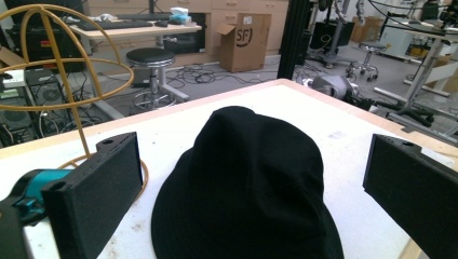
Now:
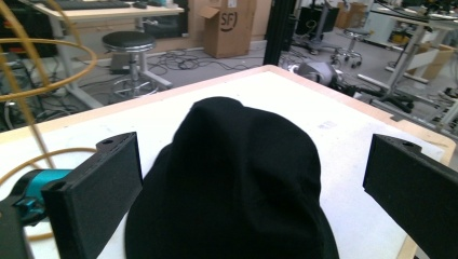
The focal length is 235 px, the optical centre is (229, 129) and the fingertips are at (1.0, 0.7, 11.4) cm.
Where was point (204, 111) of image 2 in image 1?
[222, 118]
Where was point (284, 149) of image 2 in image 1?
[290, 150]
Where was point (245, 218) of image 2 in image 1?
[255, 206]
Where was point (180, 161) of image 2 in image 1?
[201, 160]
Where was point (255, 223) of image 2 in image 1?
[264, 210]
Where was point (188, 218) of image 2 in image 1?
[207, 208]
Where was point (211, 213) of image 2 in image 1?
[226, 203]
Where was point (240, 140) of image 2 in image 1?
[252, 141]
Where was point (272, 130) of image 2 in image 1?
[280, 134]
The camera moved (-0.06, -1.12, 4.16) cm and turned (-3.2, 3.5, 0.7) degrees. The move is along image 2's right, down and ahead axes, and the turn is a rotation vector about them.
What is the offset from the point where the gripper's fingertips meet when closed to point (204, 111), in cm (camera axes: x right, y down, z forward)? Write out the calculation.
Match in image 1: (222, 118)
Lens distortion: small
With the camera's turn undone = (222, 118) rotated by (3.2, -3.5, -0.7) degrees = (207, 105)
Parallax in y = 105 - 111 = -6 px, too small to triangulate
Depth by eye: about 23.6 cm
Right of the camera = (x - centre x) * depth / focal length = (204 - 229) * 23.6 / 235 = -2.5 cm
Down from the camera = (y - centre y) * depth / focal length = (111 - 129) * 23.6 / 235 = -1.8 cm
From the fingertips = (right, down, depth) - fingertips = (-2.5, -1.8, 23.6) - (1.0, 0.7, 11.4) = (-3.5, -2.5, 12.2) cm
Between the fingers? no
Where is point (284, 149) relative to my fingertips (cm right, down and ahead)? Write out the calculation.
Match in image 1: (290, 150)
Lens distortion: small
With the camera's turn undone = (290, 150) rotated by (3.2, -3.5, -0.7) degrees = (275, 136)
Parallax in y = 136 - 149 = -13 px
Pixels from centre = 136 - 129 = 7 px
Depth = (focal length * move down - pixels from centre * move ahead) / parallax = (235 * (-1.12) - 7 * 4.16) / (-13) = (-263.2 - 29.12) / (-13) = -292.32 / (-13) = 22.5 cm
Right of the camera = (x - centre x) * depth / focal length = (284 - 229) * 22.5 / 235 = 5.3 cm
Down from the camera = (y - centre y) * depth / focal length = (149 - 129) * 22.5 / 235 = 1.9 cm
From the fingertips = (right, down, depth) - fingertips = (5.3, 1.9, 22.5) - (1.0, 0.7, 11.4) = (4.3, 1.2, 11.1) cm
Between the fingers? no
